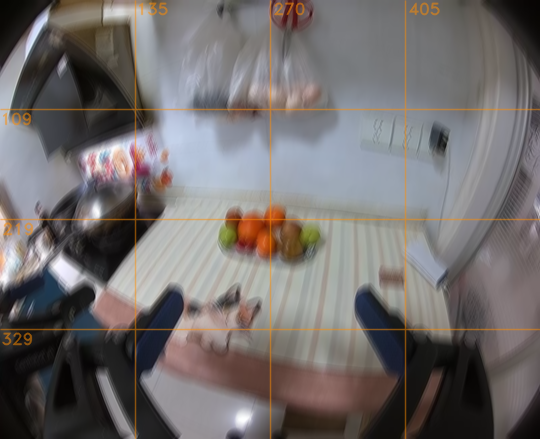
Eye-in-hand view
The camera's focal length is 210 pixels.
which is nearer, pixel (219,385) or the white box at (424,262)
pixel (219,385)

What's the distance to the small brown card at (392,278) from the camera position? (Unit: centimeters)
47.8

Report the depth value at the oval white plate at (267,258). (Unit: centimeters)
55.7

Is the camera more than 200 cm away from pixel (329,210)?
nope

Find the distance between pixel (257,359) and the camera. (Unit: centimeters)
36.6

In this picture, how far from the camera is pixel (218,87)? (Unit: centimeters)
40.0

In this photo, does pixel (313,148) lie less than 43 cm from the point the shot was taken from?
nope

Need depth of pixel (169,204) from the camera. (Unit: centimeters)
82.7

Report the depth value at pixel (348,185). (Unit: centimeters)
61.3

